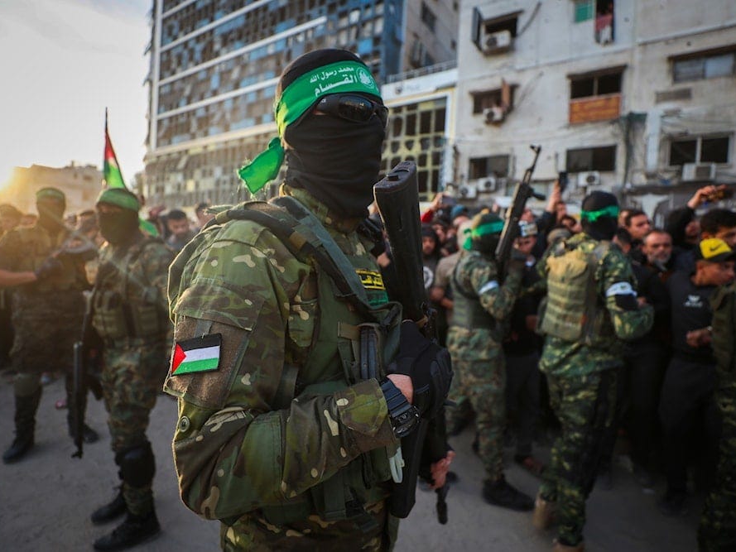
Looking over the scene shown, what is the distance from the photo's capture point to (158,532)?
2910 mm

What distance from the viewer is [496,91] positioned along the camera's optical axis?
17.8 m

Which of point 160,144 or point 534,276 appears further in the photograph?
point 160,144

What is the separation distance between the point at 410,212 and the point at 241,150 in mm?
31812

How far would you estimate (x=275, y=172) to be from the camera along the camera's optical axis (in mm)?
1488

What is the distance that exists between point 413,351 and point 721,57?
18.6 meters

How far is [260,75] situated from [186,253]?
32029 millimetres

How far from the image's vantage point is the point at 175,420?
473cm

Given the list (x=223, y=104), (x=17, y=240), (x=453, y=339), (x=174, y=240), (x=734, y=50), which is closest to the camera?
(x=453, y=339)

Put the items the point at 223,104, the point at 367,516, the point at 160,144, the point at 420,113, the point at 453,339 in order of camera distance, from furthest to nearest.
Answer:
1. the point at 160,144
2. the point at 223,104
3. the point at 420,113
4. the point at 453,339
5. the point at 367,516

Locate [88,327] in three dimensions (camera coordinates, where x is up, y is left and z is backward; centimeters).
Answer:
(-36, 196, -305)

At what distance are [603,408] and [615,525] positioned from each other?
3.51ft

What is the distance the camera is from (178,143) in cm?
3512

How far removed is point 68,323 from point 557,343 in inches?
181

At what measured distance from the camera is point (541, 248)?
5054 millimetres

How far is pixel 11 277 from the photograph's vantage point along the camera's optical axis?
4.12 metres

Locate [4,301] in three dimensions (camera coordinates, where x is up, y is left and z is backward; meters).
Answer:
(-0.34, 4.88, -5.89)

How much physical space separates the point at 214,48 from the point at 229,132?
7886 mm

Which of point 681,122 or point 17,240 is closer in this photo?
point 17,240

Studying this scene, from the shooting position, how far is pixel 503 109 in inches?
674

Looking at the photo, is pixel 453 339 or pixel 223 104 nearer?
pixel 453 339

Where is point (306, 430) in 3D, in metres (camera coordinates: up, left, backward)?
(-0.36, 0.14, -1.00)

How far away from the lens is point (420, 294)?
1.52 meters
